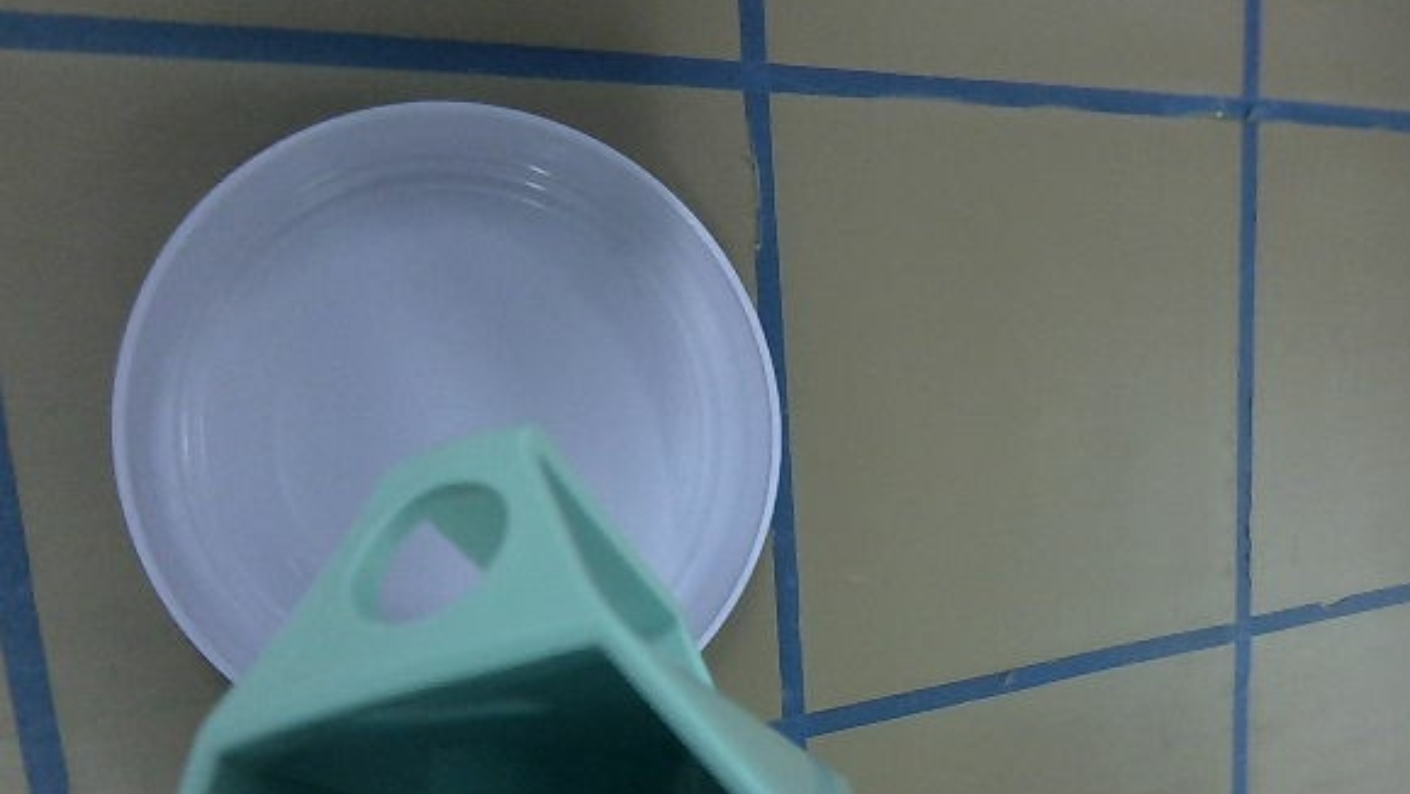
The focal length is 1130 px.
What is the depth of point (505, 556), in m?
0.196
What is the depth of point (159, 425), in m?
0.313
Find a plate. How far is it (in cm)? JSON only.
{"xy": [420, 276], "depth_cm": 34.8}
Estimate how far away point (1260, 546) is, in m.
0.544
